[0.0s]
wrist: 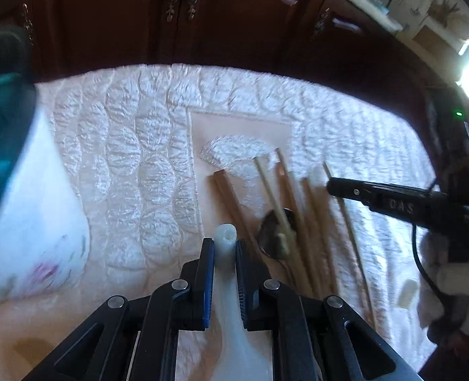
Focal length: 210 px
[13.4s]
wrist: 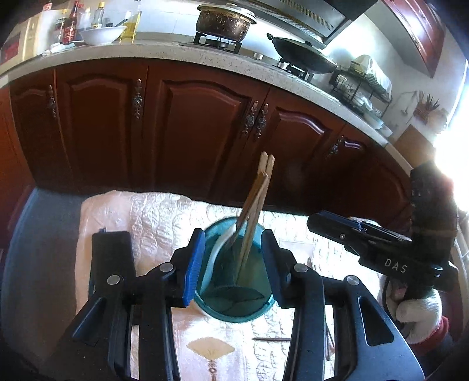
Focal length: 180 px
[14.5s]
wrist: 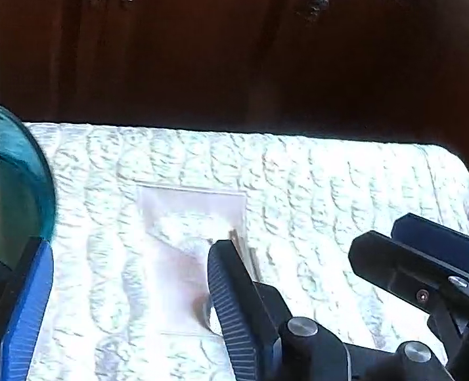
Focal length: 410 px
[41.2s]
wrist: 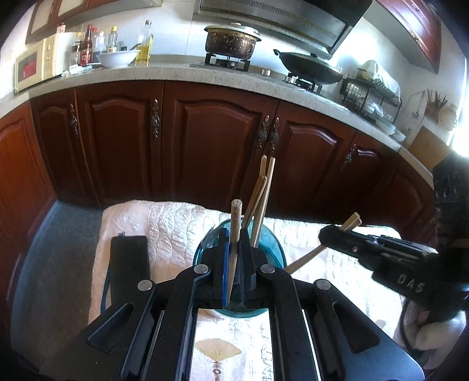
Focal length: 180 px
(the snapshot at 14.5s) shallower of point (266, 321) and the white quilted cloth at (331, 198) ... Point (266, 321).
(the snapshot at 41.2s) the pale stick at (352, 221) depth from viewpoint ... 159 mm.
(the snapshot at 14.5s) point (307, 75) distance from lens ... 904 mm.
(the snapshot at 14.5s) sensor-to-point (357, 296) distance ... 383 mm.
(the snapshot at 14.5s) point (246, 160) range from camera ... 391 mm.
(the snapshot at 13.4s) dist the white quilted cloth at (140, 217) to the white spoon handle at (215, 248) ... 160 mm.
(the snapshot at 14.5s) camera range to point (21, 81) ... 654 mm.
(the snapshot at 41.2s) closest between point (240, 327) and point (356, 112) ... Point (240, 327).
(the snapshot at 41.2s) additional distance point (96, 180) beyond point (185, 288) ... 653 mm.
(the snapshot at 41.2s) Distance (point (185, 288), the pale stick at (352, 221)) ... 173 mm.
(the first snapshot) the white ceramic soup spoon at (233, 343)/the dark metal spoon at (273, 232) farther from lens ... The dark metal spoon.
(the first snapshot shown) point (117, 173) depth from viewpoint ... 153 mm.
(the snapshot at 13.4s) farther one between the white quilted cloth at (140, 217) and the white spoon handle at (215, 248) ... The white quilted cloth.
